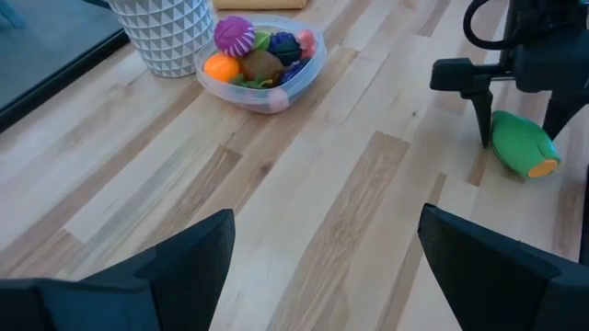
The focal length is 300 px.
Along the tool's pointing axis, how far past the tip is the striped purple toy? No need to be exact. Tell me briefly.
Answer: 34cm more.
For alignment with the striped purple toy, what lateral step should the arm take? No need to be exact. Tell me briefly.
Answer: Probably 9cm to the left.
